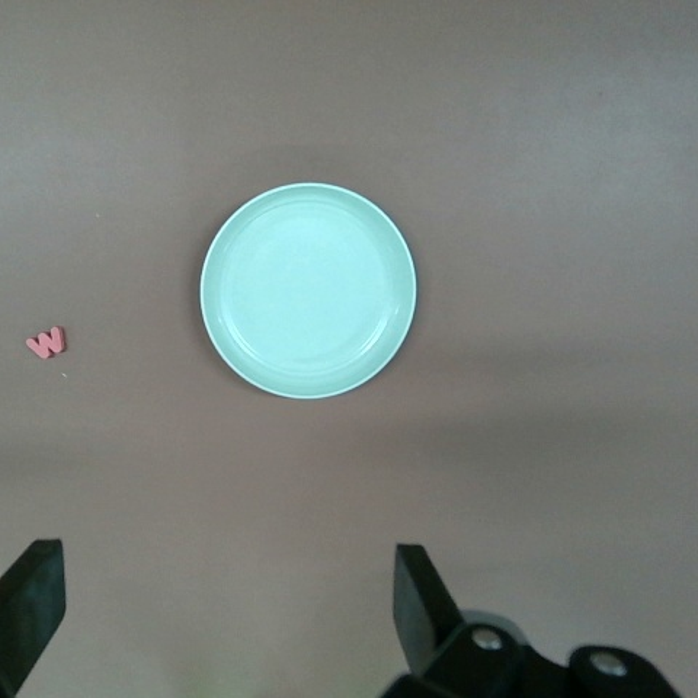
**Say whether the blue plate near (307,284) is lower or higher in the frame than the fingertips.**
In the frame, the blue plate near (307,284) appears higher than the fingertips.

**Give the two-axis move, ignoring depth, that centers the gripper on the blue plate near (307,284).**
The offset is 4.9 cm to the right and 8.0 cm up.

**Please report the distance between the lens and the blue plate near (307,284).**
Around 53.5 cm.

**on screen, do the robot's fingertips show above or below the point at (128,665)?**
The robot's fingertips appear above the point at (128,665) in the frame.

